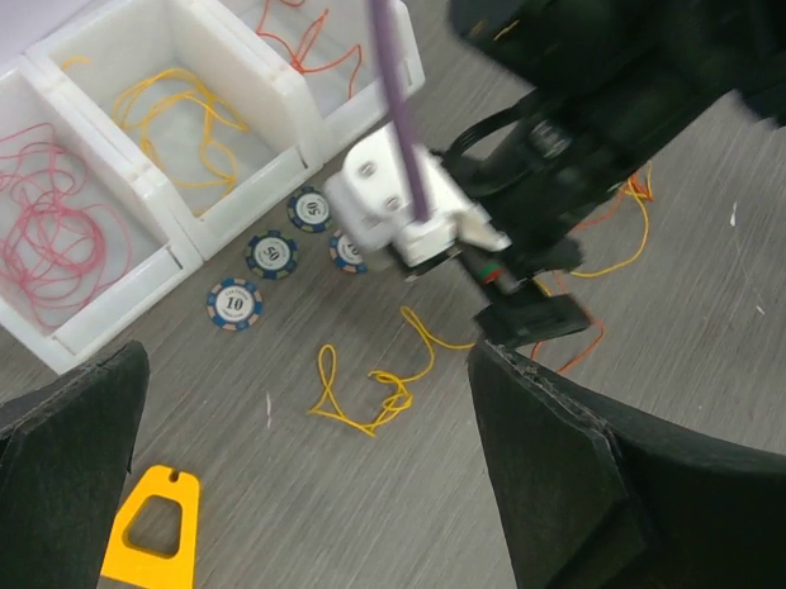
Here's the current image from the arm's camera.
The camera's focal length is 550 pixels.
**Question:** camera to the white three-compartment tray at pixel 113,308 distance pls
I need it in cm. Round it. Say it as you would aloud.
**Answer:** Thirty-six centimetres.

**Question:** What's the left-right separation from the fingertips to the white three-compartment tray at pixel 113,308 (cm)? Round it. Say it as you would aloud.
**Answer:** Fourteen centimetres to the left.

